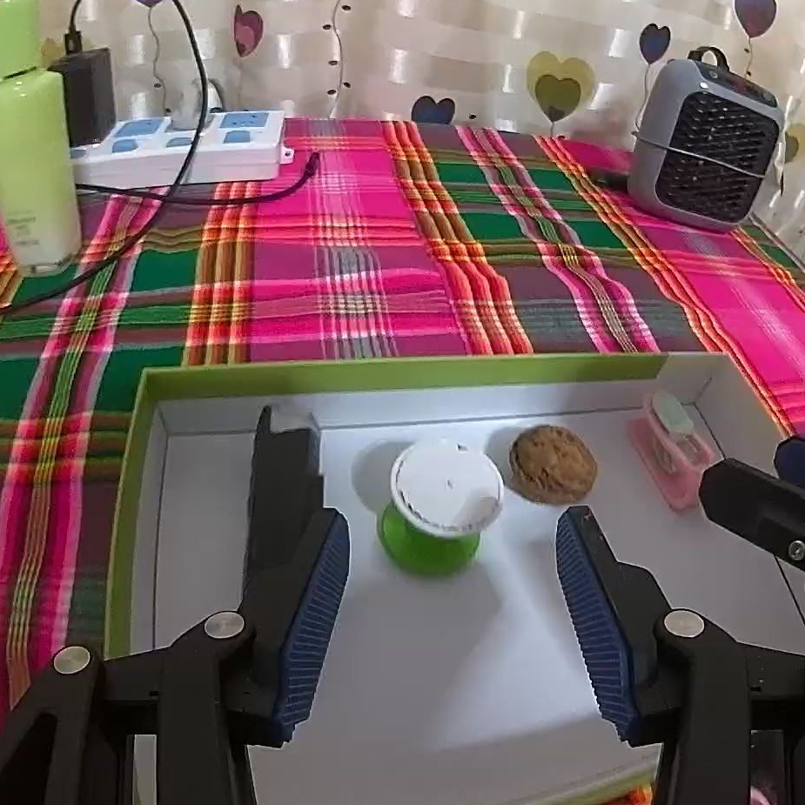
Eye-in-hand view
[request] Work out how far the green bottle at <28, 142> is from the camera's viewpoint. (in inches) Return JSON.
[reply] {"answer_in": 7.0}
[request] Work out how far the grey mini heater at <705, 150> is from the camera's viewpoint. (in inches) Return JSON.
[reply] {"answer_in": 13.5}
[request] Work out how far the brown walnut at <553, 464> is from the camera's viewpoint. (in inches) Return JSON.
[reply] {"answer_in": 7.0}
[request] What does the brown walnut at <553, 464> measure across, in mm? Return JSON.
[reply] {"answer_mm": 32}
